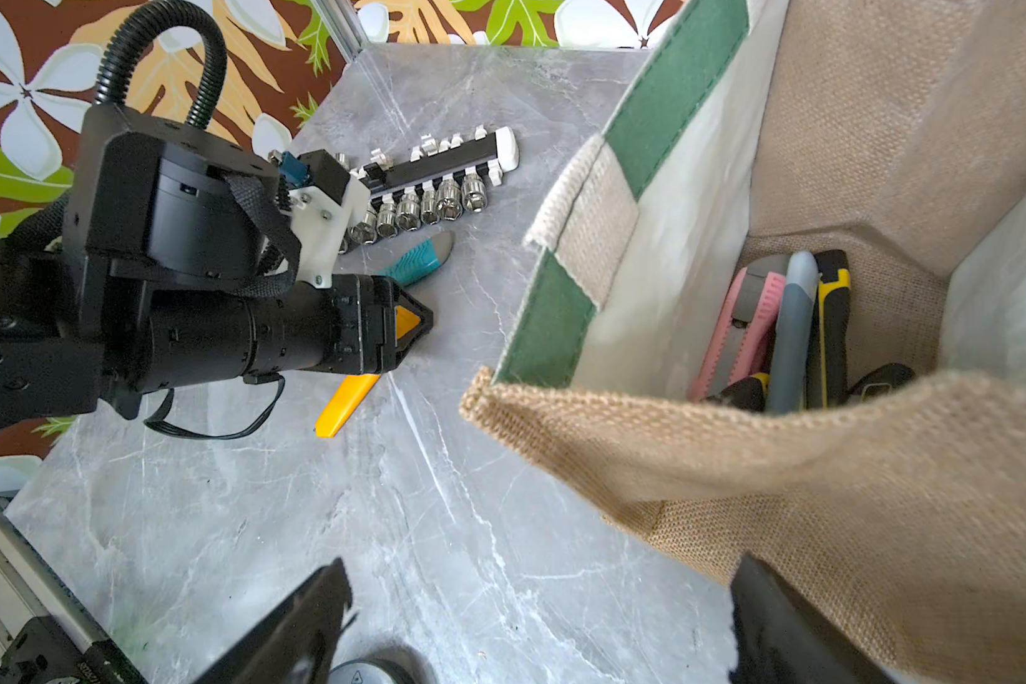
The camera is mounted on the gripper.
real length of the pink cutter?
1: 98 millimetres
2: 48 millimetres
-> 1: 98 millimetres
